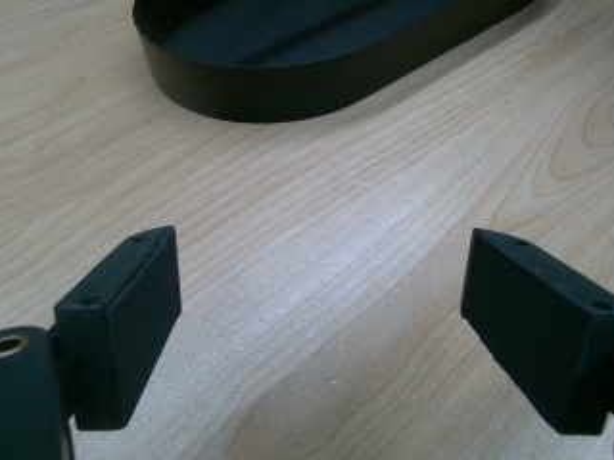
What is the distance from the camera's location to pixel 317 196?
0.177 m

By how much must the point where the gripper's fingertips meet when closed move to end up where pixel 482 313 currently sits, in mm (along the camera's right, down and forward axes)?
(36, 11, -20)

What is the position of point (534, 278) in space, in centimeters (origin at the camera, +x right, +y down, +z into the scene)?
(4.1, 0.9, 7.7)

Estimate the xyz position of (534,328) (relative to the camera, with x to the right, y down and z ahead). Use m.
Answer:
(0.041, 0.018, 0.078)

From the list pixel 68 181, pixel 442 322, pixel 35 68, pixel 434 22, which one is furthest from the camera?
pixel 35 68

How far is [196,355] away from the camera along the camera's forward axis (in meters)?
0.135

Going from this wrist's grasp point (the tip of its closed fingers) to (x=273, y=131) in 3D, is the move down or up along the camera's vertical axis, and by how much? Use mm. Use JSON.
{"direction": "up", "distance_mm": 56}

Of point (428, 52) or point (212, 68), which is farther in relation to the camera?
point (428, 52)

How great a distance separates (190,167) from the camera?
18.9cm

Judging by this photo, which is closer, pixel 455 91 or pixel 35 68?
pixel 455 91

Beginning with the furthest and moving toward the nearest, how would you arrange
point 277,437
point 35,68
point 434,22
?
point 35,68, point 434,22, point 277,437

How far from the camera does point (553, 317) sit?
73mm

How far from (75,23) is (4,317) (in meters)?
0.223

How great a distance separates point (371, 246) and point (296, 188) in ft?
0.138

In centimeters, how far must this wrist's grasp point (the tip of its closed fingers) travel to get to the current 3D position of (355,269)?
4.4

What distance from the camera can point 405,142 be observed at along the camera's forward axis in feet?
0.648

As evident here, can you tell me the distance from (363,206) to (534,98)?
11.6 cm

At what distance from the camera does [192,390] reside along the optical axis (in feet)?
0.421

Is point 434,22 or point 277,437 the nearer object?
point 277,437

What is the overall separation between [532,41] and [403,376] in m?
0.221

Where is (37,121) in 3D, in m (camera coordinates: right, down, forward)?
(-0.143, -0.058, 0.211)

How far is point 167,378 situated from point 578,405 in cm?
10.9

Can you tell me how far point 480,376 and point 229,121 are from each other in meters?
0.157

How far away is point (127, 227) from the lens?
0.552ft

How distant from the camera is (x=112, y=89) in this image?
0.748 ft

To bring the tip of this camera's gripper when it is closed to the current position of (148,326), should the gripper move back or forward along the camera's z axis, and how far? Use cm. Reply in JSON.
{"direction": "back", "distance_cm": 3.4}

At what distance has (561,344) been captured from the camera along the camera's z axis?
0.072 m
